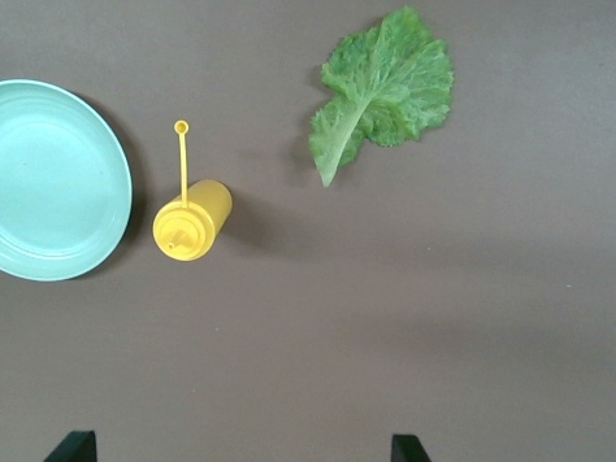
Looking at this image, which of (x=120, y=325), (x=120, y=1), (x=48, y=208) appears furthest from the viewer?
(x=120, y=325)

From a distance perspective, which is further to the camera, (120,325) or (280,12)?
(120,325)

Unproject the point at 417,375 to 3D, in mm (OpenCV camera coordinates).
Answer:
(123, 163, 561)

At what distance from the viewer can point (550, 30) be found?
0.49 metres

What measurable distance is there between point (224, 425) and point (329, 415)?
0.12 meters

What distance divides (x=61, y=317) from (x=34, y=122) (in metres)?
0.21

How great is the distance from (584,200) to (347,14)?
0.981 ft

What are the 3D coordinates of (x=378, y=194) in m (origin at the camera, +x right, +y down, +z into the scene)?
(0.071, -0.037, 0.519)

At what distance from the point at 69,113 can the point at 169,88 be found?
0.10 meters

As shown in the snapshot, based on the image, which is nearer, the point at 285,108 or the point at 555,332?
the point at 285,108

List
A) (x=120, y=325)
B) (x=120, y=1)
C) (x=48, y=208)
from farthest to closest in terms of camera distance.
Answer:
(x=120, y=325)
(x=48, y=208)
(x=120, y=1)

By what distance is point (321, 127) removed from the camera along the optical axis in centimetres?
47.9

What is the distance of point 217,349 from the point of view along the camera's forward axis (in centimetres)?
55.2

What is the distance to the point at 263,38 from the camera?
0.49 m

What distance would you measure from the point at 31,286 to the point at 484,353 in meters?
0.50

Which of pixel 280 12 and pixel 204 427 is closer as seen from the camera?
pixel 280 12

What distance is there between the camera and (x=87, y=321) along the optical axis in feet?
1.78

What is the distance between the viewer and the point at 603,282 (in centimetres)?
54.1

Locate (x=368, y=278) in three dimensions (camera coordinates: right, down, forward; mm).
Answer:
(64, 51, 537)

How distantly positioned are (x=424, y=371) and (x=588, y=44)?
363 mm

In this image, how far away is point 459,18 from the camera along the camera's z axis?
486 mm

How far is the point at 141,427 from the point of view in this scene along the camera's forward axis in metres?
0.57

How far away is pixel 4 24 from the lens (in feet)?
1.57
